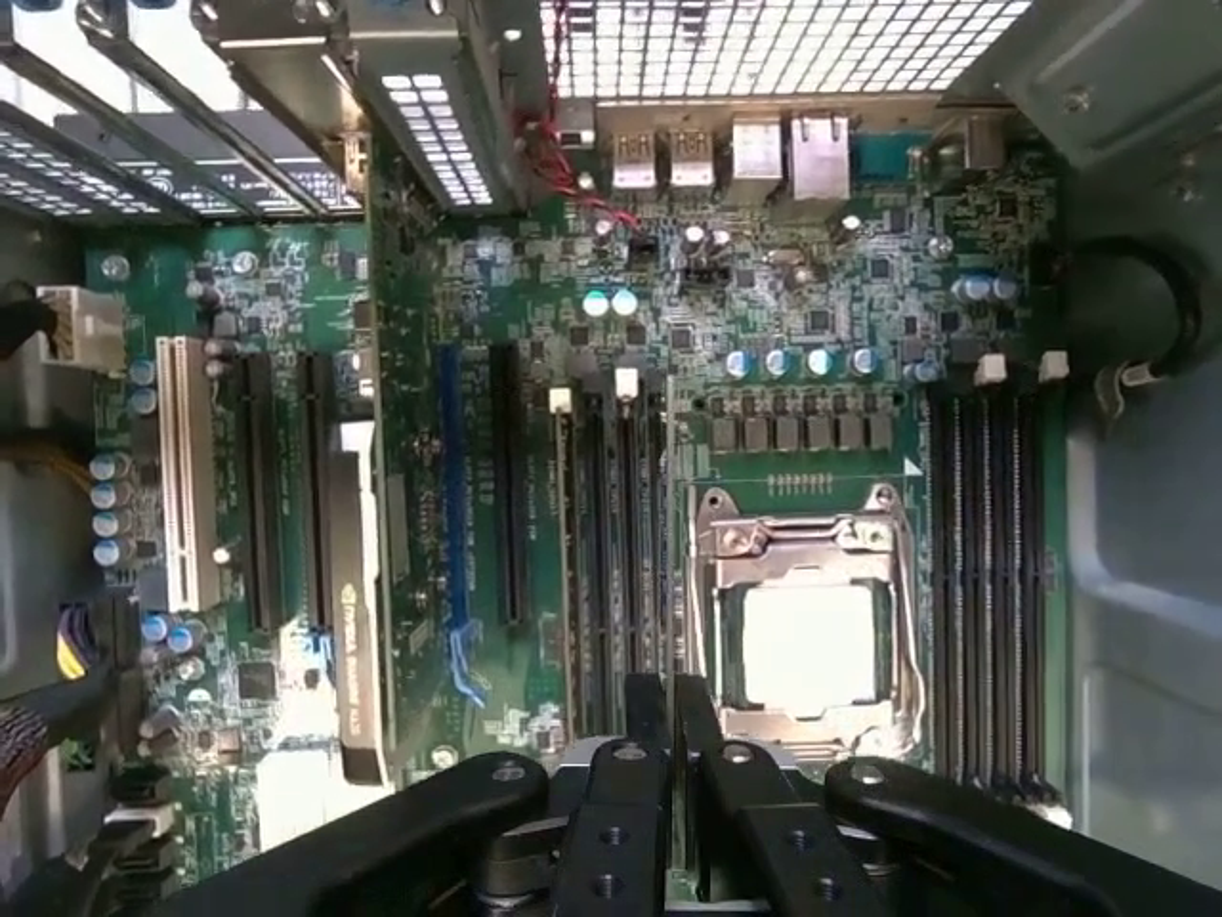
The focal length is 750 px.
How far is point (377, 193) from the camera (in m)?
0.178
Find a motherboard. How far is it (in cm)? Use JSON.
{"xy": [506, 463], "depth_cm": 24.4}
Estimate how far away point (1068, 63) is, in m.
0.176
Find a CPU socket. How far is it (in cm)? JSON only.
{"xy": [804, 621], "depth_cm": 24.5}
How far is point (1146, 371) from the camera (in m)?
0.217
